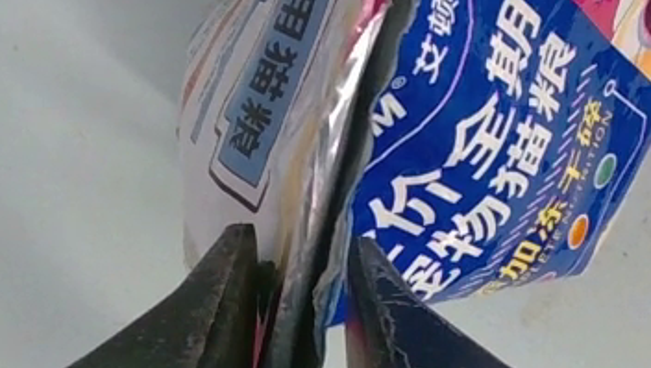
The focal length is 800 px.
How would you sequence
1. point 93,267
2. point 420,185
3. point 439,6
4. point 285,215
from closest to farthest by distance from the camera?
point 285,215 → point 439,6 → point 420,185 → point 93,267

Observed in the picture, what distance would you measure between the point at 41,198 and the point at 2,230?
0.032 m

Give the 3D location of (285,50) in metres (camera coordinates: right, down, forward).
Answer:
(-0.008, -0.026, 0.154)

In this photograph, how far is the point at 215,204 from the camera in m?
0.169

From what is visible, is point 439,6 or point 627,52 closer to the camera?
point 439,6

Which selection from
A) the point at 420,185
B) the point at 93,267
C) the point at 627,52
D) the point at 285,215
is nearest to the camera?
the point at 285,215

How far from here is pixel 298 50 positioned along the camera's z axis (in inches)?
5.88

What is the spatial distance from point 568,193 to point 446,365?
15.2 cm

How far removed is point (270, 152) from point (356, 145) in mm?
32

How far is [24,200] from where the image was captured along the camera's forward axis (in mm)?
462

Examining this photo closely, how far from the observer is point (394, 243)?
0.182m

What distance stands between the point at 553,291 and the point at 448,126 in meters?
0.245

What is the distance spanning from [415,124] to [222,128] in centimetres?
4.1

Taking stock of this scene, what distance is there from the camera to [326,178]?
0.404ft

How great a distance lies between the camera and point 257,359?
0.127m

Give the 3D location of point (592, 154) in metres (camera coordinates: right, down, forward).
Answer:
(0.076, -0.009, 0.227)

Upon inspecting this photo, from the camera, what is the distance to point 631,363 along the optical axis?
0.386 meters

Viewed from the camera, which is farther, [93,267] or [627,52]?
[93,267]

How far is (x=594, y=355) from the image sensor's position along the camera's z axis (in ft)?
1.281

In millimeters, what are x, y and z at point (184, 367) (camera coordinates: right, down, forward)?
(-15, 19, 85)

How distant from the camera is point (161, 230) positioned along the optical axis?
442mm

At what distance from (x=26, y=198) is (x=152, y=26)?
126 millimetres

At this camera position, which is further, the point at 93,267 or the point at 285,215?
the point at 93,267
